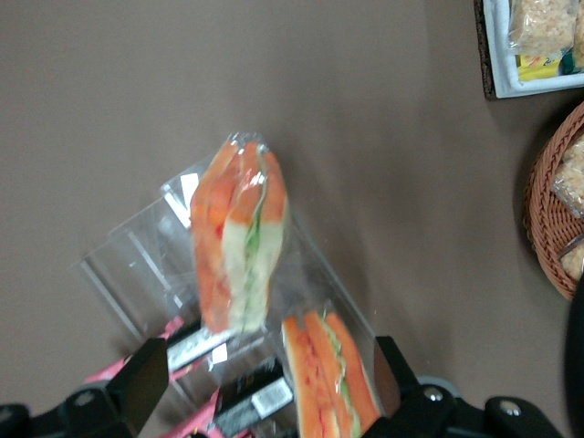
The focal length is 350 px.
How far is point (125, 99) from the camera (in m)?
0.412
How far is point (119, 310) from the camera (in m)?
0.433
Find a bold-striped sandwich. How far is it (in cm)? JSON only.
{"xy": [335, 401], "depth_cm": 22.4}
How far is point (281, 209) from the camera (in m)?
0.196
